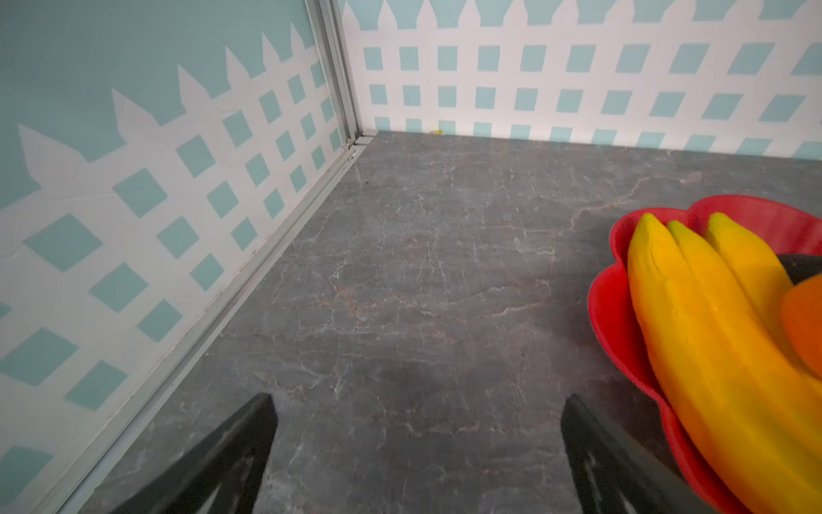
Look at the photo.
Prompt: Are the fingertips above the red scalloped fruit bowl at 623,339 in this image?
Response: no

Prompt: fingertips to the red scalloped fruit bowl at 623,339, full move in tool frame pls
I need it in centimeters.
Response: right by 13.6 cm, down by 4.5 cm, forward by 7.8 cm

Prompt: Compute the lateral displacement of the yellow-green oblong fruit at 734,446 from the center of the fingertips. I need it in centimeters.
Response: right by 15.2 cm

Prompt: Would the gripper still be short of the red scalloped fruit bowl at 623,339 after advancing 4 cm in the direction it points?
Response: yes

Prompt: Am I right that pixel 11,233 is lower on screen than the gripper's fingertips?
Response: no

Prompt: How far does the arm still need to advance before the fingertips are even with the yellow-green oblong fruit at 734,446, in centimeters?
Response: 1.8 cm

